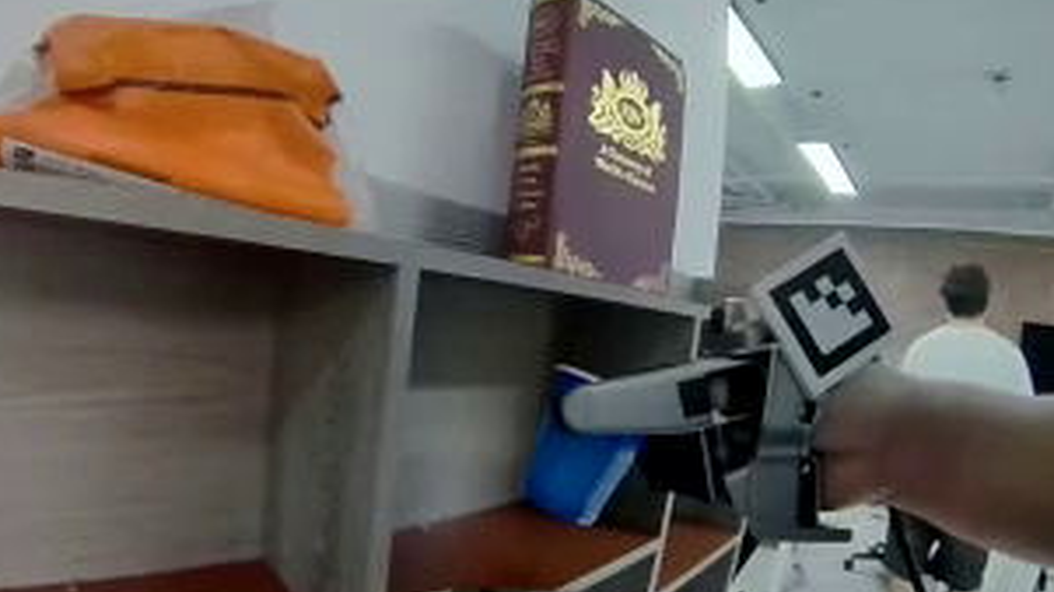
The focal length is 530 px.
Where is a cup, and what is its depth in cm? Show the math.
Pixel: (579, 471)
Edges: (537, 436), (631, 464)
Size in the image = sqrt((631 - 537)**2 + (464 - 436)**2) = 98 px
True size ~ 5.5 cm
Distance = focal length * true size / size in the image = 530 * 5.5 / 98 = 29.7 cm
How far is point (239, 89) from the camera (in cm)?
20.6
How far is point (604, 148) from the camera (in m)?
0.39
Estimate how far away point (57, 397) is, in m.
0.24
